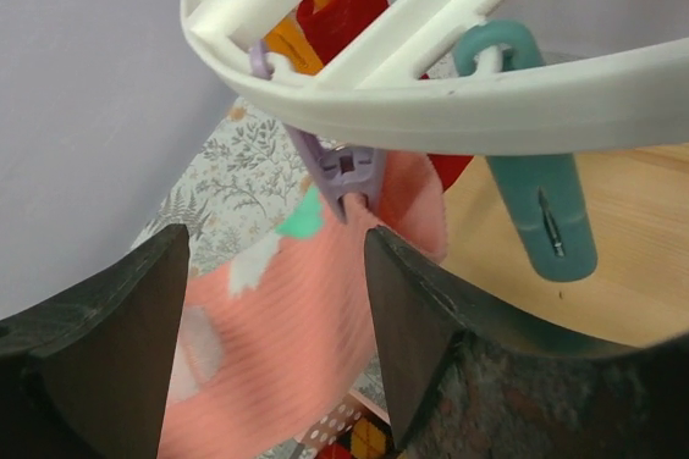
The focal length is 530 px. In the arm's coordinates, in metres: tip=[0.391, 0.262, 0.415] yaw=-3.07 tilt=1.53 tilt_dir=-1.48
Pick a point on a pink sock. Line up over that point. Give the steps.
Pink sock: pixel (275, 343)
Where the gripper would land: (537, 451)
Gap right in the image ≈ -0.045 m
Gap up in the image ≈ 0.000 m
Image right, in the arm's axes = (cos(yaw), sin(yaw)) = (cos(-3.07), sin(-3.07)) = (-0.997, -0.072)
Image up, in the arm's axes = (-sin(yaw), cos(yaw)) = (0.072, -0.997)
Move = gap right · image right + gap up · image up = -0.045 · (-0.997, -0.072) + 0.000 · (0.072, -0.997) = (0.045, 0.003) m
New position = tip + move = (0.391, 0.262) + (0.045, 0.003) = (0.436, 0.265) m
Distance to move = √(0.045² + 0.003²) = 0.045 m
Lined up before moving (within 0.02 m)? 0.045 ≥ 0.02, so no
